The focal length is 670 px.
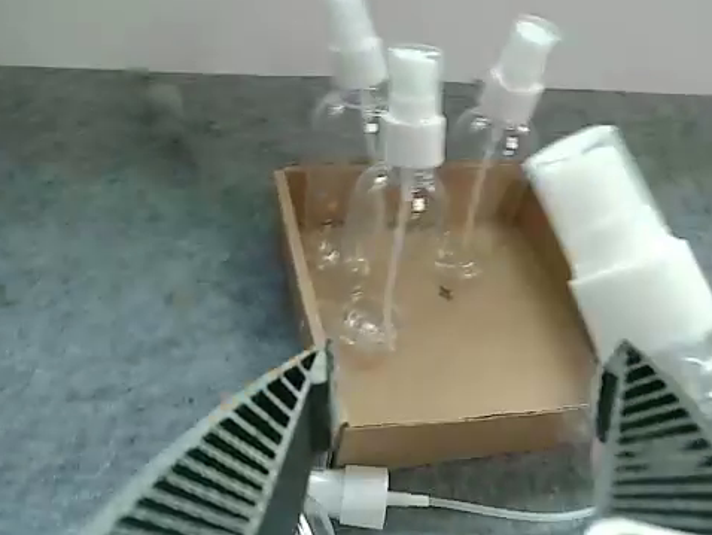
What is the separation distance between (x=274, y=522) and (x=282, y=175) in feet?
0.781

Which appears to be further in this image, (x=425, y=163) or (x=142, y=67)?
(x=142, y=67)

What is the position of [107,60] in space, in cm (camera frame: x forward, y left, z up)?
(44.9, 16.5, 13.8)

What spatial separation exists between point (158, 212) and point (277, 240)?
6.2cm

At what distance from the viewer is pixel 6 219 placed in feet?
1.063

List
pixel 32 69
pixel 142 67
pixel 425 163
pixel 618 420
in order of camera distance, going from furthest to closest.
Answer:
pixel 142 67 → pixel 32 69 → pixel 425 163 → pixel 618 420

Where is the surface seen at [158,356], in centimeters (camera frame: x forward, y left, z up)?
(28.8, 8.4, -3.8)

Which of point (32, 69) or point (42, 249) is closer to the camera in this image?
point (42, 249)

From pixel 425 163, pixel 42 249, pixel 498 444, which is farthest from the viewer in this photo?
pixel 42 249

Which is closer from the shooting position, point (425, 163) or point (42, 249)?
point (425, 163)

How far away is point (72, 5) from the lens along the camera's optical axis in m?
0.421

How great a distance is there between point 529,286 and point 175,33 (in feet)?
0.929

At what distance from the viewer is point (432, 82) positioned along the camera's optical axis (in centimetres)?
23.1

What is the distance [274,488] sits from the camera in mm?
97

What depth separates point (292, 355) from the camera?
0.297 meters

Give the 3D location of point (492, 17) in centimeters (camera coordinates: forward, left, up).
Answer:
(47.1, -9.6, 17.6)

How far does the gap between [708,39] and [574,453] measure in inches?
14.98

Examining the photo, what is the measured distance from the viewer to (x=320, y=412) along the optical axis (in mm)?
124

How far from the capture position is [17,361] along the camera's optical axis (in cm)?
27.7

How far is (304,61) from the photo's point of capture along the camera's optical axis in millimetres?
470

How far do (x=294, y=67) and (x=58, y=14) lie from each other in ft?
0.498

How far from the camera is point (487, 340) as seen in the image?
31.7 cm

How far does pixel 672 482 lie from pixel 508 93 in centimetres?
22.7
